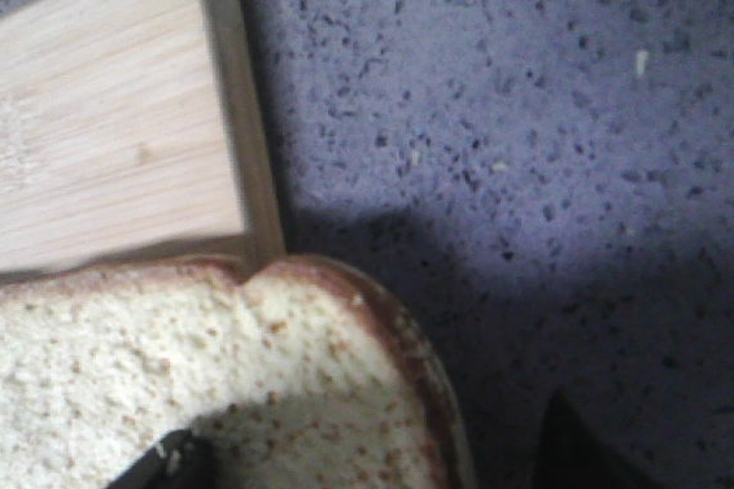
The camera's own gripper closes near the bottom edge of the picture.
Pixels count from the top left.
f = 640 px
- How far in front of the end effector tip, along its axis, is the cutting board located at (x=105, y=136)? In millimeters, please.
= 57
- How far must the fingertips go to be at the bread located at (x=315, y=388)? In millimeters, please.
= 18
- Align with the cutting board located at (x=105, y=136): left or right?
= left
